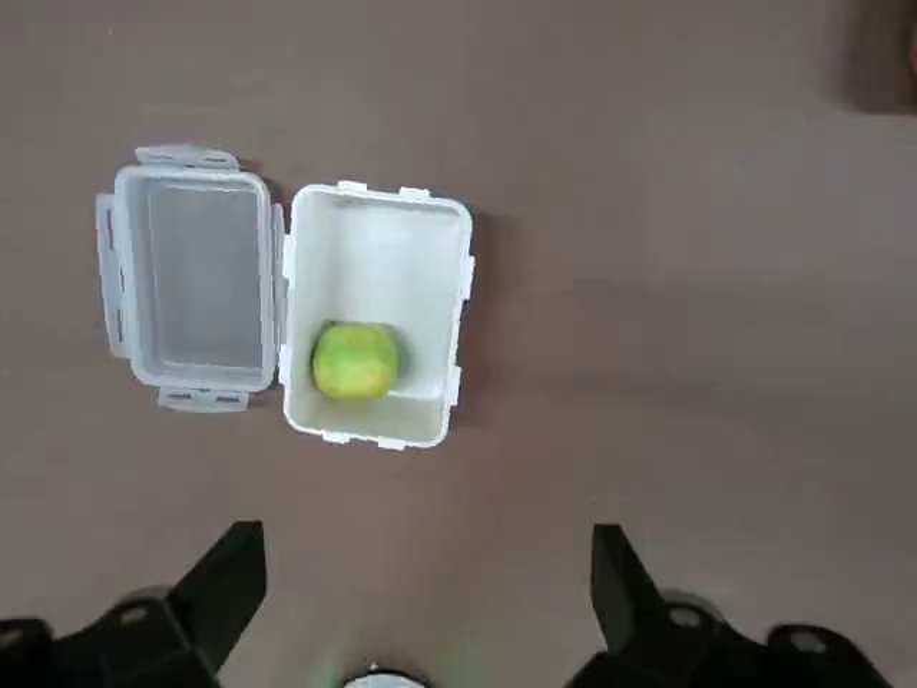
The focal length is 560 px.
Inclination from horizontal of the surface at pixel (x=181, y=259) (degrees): 2 deg
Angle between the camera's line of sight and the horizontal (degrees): 77 deg
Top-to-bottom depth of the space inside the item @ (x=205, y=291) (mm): 97 millimetres
